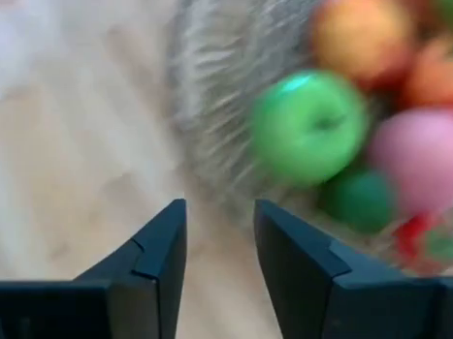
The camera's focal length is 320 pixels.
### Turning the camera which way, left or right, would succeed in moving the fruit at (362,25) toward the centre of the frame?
Right

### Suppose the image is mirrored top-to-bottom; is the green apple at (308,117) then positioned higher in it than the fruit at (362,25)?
Yes

